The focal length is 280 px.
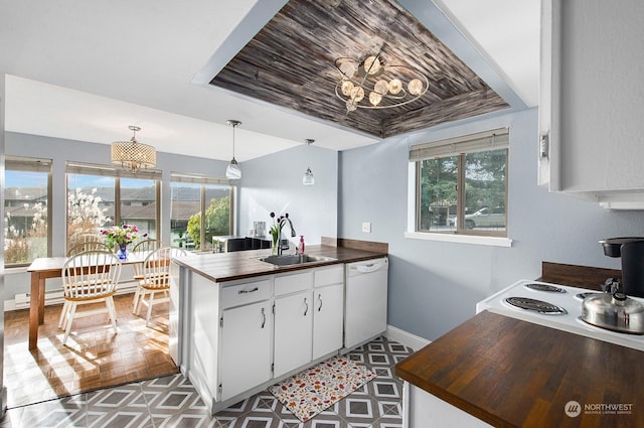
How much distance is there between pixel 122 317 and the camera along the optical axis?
11.3 feet

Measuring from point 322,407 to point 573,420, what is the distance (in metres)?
1.65

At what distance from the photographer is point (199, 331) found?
6.53ft

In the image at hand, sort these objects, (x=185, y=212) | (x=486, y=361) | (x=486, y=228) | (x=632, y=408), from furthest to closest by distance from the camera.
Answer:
(x=185, y=212) > (x=486, y=228) > (x=486, y=361) > (x=632, y=408)

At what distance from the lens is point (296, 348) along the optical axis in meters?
2.22

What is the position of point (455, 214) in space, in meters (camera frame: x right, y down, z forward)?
(1.21, 0.00, 2.55)

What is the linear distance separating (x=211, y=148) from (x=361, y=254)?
10.4 feet

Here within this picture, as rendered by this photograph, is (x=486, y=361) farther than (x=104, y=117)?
No

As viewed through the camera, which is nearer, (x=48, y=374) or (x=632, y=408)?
(x=632, y=408)

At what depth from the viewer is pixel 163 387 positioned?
82.9 inches

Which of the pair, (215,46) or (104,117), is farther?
(104,117)

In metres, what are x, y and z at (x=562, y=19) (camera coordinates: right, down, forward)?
(0.55, -0.44, 0.64)

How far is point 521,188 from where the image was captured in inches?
82.1

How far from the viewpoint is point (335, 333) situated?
2498 millimetres

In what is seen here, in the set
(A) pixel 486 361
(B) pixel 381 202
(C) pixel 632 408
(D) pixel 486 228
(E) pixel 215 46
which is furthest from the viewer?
(B) pixel 381 202

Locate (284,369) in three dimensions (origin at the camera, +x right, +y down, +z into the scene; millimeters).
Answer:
(-289, 1185, 2150)

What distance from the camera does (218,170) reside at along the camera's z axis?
18.2ft

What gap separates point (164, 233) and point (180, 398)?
353 centimetres

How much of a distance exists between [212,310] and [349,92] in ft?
5.19

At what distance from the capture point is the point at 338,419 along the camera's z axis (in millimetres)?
1805

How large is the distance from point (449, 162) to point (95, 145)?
4.91m

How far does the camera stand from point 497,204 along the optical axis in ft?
7.58

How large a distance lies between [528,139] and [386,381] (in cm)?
211
